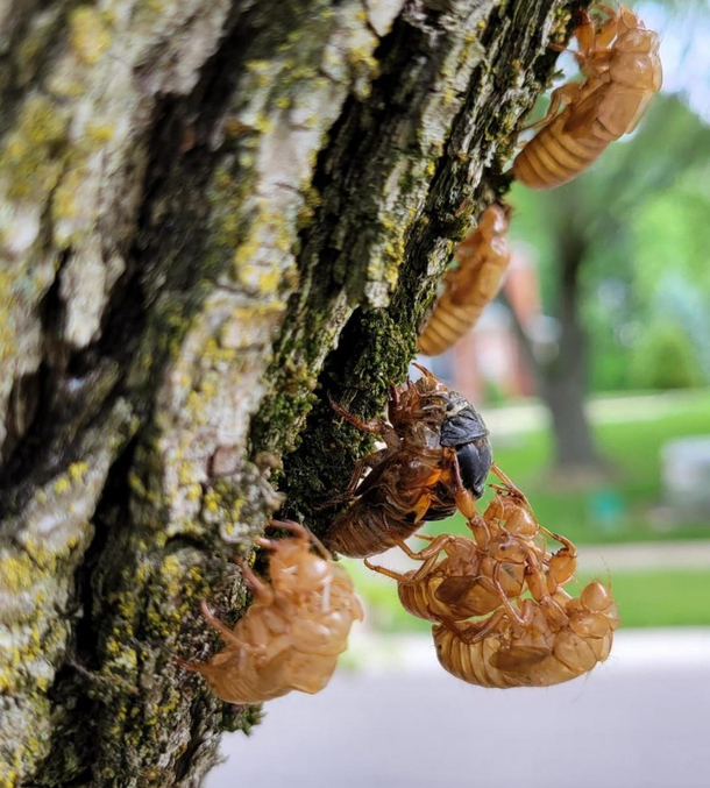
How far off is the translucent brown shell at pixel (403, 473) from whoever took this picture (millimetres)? 165 mm
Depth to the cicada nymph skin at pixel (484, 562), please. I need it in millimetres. 174 mm
